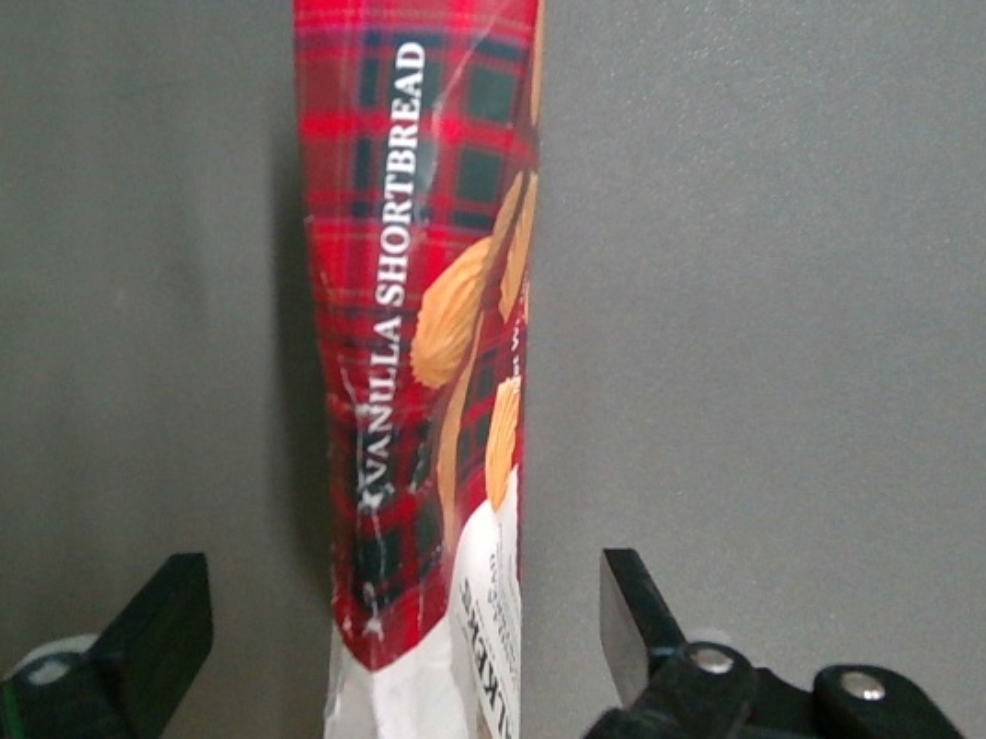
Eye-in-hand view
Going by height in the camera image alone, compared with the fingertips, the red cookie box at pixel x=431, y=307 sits higher.
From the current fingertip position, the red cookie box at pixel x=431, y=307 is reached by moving 1 centimeter to the right, 6 centimeters up and 4 centimeters back.
